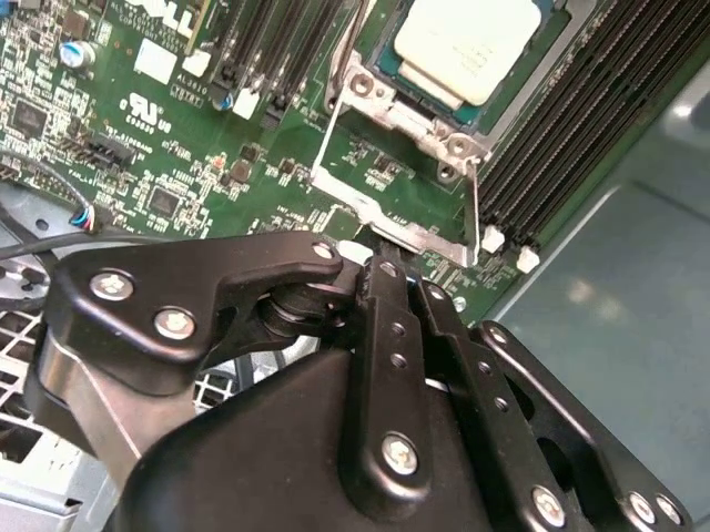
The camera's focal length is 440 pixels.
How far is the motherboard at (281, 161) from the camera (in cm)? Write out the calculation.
Physical span ~ 24.8 cm
Edges: (44, 161), (612, 161)
Apparent span = 612 - 44 = 568 px
Distance = focal length * physical span / apparent span = 440 * 24.8 / 568 = 19.2 cm
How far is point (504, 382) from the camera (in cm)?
9.2
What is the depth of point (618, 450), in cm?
9.3
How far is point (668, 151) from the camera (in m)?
0.176
